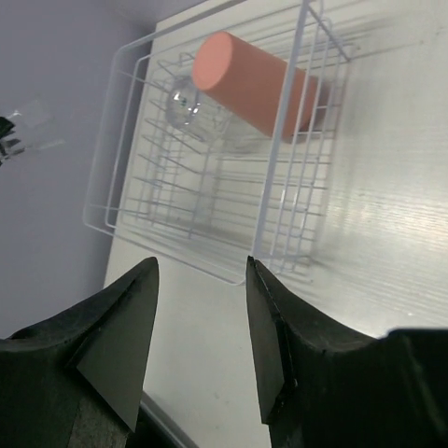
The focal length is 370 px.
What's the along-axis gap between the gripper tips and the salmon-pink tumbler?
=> 256 mm
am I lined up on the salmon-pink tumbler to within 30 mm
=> no
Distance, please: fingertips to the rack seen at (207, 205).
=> 427 mm
